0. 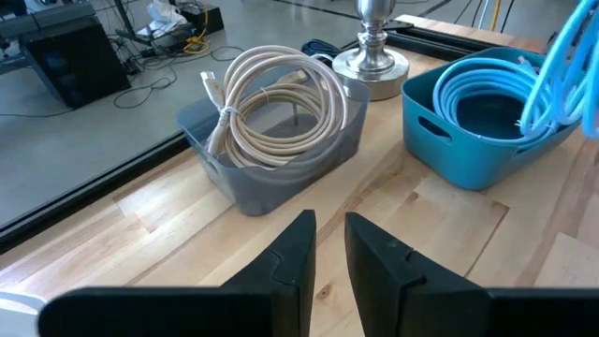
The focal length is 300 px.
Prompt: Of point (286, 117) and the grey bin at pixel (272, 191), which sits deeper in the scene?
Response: Point (286, 117)

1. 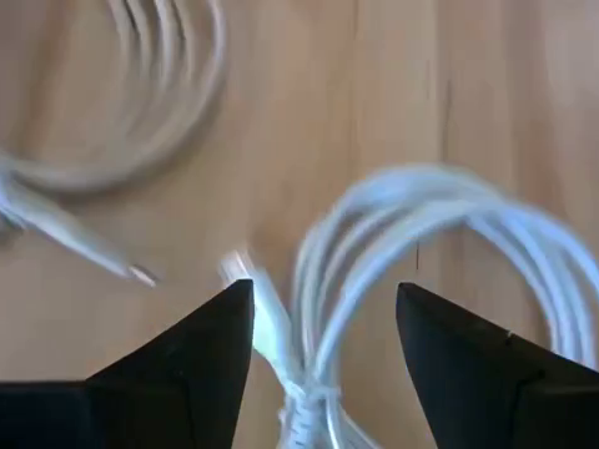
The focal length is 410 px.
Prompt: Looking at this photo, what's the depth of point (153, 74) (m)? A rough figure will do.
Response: 0.17 m

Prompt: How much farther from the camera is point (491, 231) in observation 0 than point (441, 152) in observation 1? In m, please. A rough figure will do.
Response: 0.10 m

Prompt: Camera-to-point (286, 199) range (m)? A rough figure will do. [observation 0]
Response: 0.34 m

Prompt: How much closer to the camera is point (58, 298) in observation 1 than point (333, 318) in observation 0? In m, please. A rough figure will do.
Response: 0.11 m

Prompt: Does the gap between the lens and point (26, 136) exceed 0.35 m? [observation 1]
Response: No

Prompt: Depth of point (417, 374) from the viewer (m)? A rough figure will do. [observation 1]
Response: 0.09 m

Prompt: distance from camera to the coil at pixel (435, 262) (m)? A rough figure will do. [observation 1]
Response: 0.18 m

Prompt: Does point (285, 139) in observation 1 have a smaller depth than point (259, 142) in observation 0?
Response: Yes

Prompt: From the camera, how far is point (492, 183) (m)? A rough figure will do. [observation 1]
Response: 0.20 m

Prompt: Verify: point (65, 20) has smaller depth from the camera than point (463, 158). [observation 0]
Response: No

